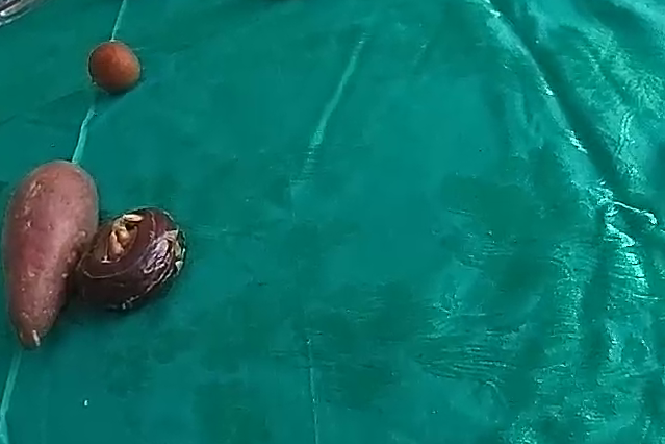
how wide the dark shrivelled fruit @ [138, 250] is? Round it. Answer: 5 centimeters
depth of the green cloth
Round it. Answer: 21 centimeters
